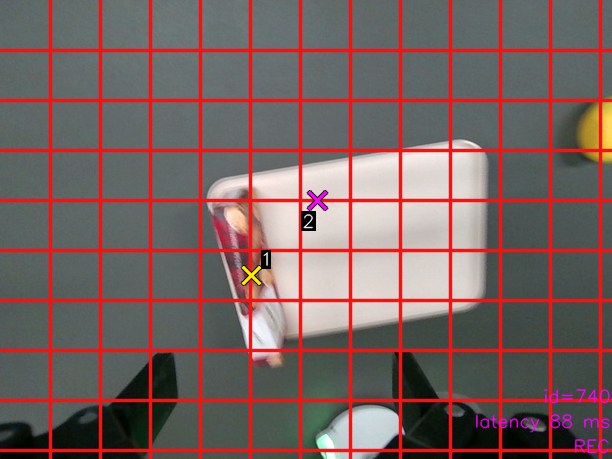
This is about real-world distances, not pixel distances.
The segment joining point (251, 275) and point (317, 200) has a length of 14.0cm.
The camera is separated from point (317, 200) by 50.5cm.
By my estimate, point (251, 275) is 44.3cm from the camera.
